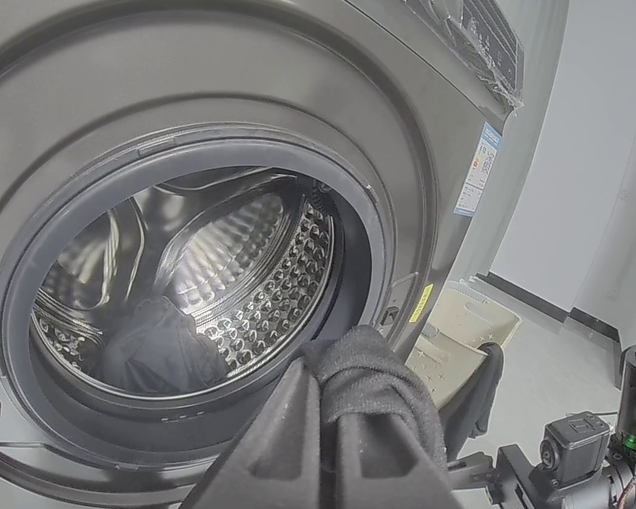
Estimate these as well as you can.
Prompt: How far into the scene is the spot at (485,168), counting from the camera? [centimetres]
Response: Depth: 34.5 centimetres.

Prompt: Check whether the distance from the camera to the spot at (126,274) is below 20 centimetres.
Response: no

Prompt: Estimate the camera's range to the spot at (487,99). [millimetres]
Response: 280 millimetres from the camera.

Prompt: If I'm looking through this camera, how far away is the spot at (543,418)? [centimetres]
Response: 93.7 centimetres from the camera.

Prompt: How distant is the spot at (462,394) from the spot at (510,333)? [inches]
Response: The distance is about 10.8 inches.

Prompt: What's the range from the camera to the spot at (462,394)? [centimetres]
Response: Approximately 60.2 centimetres.

